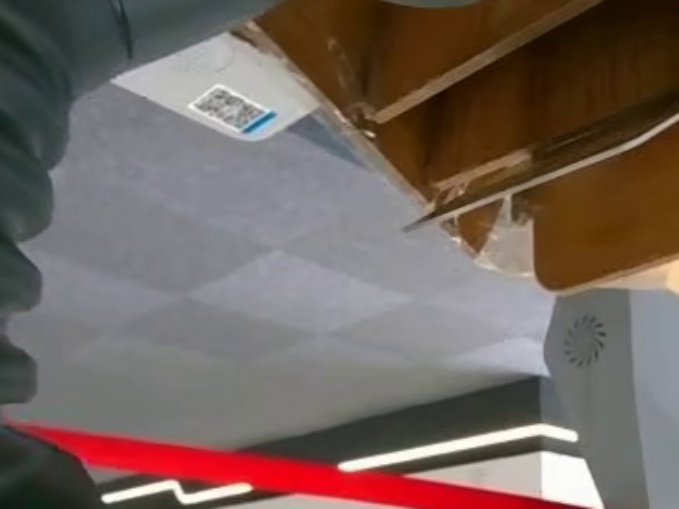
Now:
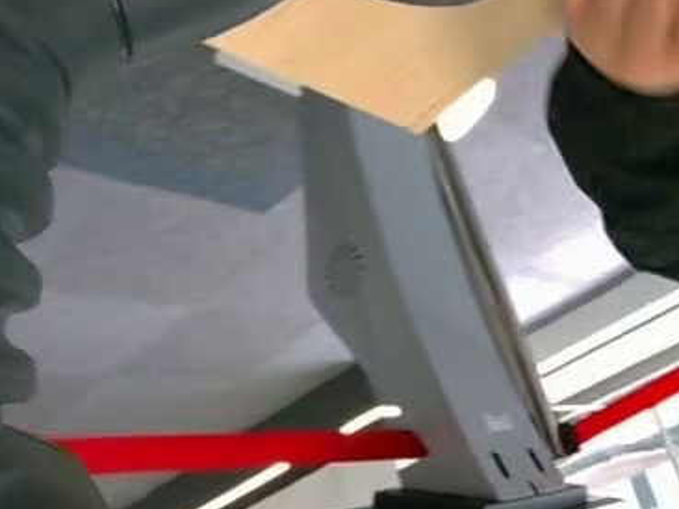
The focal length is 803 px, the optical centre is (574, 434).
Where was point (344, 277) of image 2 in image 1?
[581, 347]
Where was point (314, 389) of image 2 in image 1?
[486, 388]
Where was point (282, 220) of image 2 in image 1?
hidden
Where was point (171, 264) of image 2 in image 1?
[411, 260]
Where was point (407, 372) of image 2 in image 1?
[616, 454]
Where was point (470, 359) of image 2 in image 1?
[674, 457]
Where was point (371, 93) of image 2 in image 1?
out of view
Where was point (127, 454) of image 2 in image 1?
[372, 488]
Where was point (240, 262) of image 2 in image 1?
[469, 273]
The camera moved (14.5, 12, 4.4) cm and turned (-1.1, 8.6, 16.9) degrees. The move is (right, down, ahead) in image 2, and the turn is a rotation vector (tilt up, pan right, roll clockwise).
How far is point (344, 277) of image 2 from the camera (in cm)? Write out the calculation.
In image 1: (581, 347)
Lens distortion: small
With the camera's turn undone = (581, 347) rotated by (1.1, -8.6, -16.9) degrees = (433, 350)
Disparity in x = 433 - 344 = 89 px
Pixels from centre = 433 - 574 = -141 px
Depth = (focal length * move right - pixels from centre * move ahead) / disparity = (803 * 14.5 - (-141) * 4.4) / 89 = (11643.5 - (-620.4)) / 89 = 12263.9 / 89 = 137.8 cm
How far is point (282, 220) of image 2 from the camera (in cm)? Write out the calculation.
In image 1: hidden, so can't triangulate
Depth by eye ≈ 205.8 cm
